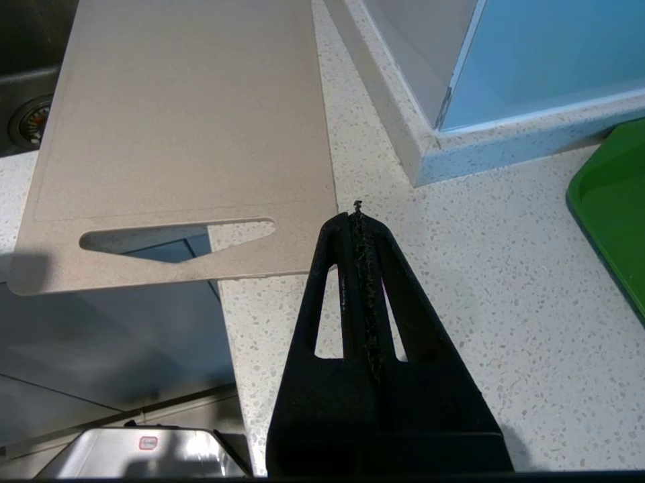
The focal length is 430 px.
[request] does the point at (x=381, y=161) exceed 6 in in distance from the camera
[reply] Yes
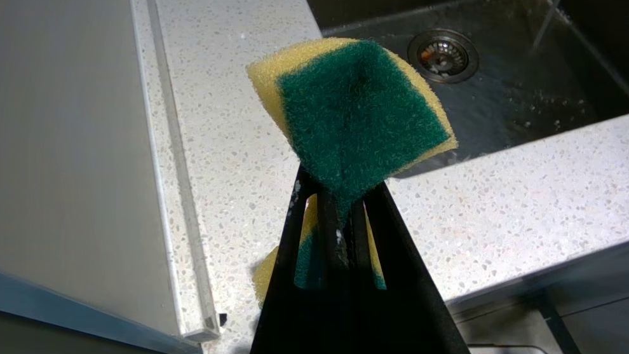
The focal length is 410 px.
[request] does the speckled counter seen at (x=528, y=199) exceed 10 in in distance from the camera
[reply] Yes
